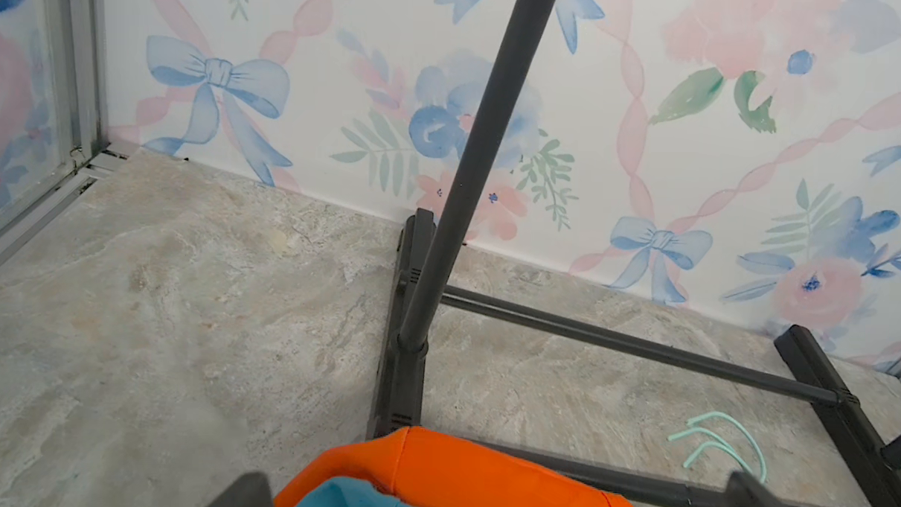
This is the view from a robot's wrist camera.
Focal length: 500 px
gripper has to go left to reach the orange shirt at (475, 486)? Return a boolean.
True
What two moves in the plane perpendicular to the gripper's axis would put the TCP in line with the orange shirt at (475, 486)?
0.011 m to the left; 0.148 m down.
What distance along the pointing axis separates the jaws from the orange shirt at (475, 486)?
0.107 m.
